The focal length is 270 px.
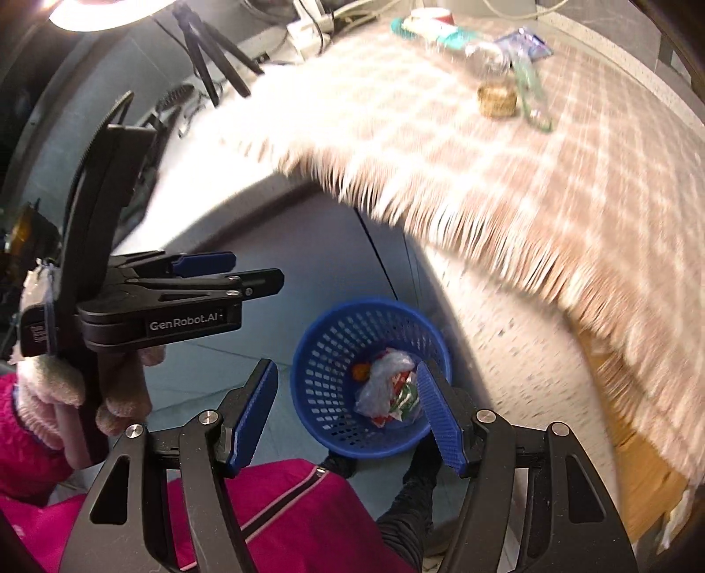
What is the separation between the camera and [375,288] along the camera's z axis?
1.803 feet

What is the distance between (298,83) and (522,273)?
1.052ft

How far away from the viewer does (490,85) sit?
145 millimetres

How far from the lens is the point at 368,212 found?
0.173 m

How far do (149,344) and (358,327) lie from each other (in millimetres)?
424

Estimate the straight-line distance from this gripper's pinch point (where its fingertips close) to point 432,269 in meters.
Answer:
0.069

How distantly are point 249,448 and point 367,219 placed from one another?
0.320 meters

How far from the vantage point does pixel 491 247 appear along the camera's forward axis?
0.116 m

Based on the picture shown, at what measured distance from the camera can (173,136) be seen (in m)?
0.360

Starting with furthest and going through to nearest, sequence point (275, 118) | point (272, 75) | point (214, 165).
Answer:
point (272, 75) > point (214, 165) > point (275, 118)

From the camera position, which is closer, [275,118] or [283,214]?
[275,118]

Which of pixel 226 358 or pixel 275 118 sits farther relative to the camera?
pixel 226 358

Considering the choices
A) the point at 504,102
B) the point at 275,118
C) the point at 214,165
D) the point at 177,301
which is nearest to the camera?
the point at 177,301

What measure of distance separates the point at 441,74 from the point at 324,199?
19.2 cm

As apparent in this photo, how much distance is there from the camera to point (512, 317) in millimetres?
121

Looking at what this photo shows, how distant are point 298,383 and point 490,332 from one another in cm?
35.5

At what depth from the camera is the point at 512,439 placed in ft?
0.191

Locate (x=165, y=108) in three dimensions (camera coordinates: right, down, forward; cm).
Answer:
(-43.8, -44.3, 42.4)

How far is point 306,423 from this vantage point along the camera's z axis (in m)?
0.374

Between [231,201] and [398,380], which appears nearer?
[231,201]

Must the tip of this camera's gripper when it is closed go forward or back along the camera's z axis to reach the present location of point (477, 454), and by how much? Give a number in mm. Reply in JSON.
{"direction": "back", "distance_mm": 72}

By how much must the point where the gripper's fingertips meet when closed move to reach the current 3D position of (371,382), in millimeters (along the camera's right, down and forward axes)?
(49, 155, 429)

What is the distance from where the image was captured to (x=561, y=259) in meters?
0.094

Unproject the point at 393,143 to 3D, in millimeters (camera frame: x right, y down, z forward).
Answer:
(32, -105, 168)

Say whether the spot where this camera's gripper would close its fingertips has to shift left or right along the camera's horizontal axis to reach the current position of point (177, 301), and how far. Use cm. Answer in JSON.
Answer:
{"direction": "left", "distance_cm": 7.4}

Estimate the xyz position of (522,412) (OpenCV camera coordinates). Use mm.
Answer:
(86, 59, 104)

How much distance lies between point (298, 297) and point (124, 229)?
32.5 cm
